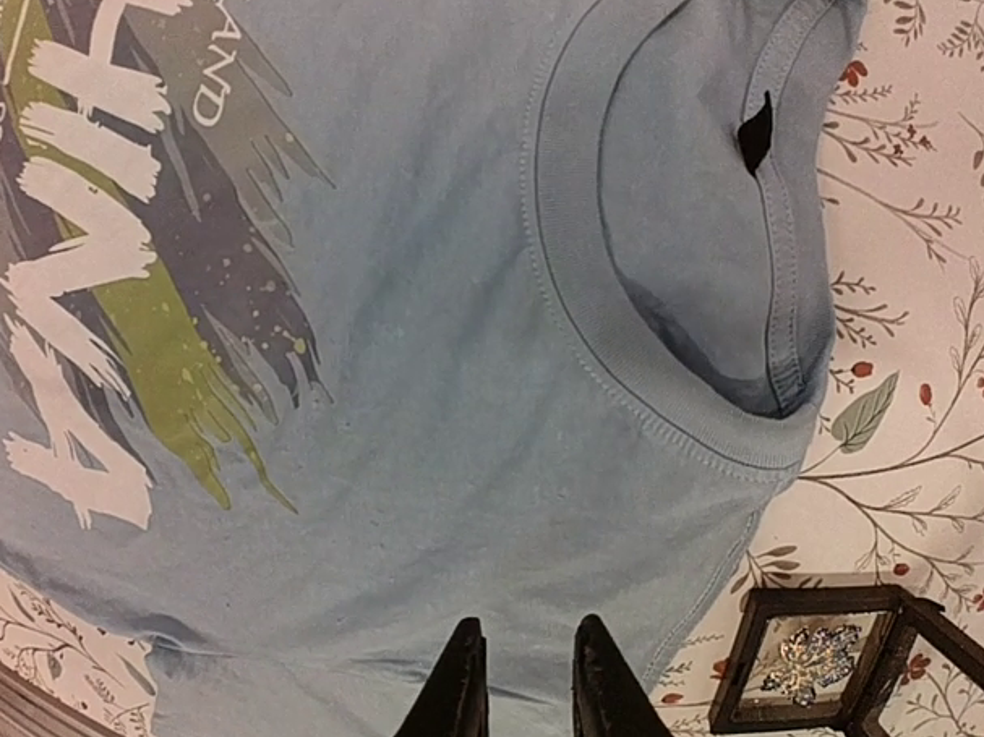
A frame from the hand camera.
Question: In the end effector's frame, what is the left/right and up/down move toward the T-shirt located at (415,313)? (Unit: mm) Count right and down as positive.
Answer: (-33, -28)

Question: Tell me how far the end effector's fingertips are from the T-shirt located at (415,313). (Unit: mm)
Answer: 104

